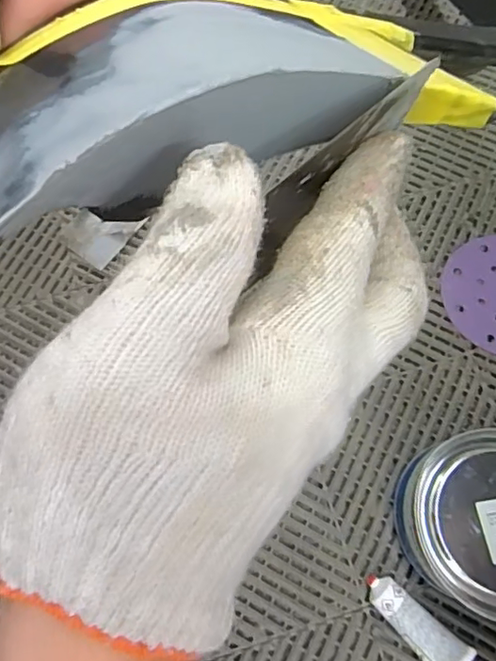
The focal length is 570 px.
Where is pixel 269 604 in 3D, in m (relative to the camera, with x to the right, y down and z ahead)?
(0.020, 0.260, 0.562)

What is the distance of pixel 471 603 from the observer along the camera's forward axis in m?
0.49

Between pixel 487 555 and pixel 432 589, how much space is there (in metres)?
0.09

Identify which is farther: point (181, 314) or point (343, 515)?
point (343, 515)

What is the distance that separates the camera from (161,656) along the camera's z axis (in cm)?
13.5

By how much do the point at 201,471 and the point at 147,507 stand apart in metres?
0.01

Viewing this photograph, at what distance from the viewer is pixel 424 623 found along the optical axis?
1.760 feet

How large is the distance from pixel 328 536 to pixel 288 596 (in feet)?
0.22

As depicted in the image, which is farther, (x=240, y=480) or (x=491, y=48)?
(x=491, y=48)

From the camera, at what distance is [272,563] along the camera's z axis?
57.3 cm

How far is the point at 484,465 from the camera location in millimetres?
515

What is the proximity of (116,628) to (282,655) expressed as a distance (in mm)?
487

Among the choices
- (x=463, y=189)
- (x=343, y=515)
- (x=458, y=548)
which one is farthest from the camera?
(x=463, y=189)

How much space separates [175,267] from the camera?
4.88 inches

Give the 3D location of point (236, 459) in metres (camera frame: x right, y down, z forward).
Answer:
(-0.003, 0.028, 0.130)

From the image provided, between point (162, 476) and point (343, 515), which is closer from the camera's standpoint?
point (162, 476)

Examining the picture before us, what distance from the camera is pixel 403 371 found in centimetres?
62.0

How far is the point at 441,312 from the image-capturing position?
63.2 cm

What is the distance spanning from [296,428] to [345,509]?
47.9 cm

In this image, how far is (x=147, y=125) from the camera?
0.15 m

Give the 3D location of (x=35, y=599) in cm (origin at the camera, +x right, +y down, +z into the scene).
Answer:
(-4.7, 5.9, 12.8)

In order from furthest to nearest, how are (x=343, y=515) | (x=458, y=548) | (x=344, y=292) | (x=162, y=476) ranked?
1. (x=343, y=515)
2. (x=458, y=548)
3. (x=344, y=292)
4. (x=162, y=476)

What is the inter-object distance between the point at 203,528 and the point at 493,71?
0.74 meters
